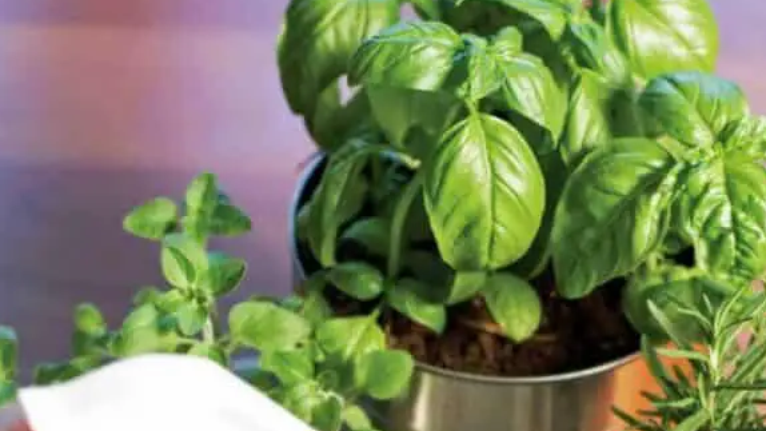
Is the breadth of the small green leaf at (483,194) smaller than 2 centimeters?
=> no
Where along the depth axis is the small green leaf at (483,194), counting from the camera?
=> 86.3 centimeters
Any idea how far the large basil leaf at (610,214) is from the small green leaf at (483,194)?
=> 3.8 centimeters
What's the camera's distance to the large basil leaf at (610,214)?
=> 85.7 centimeters
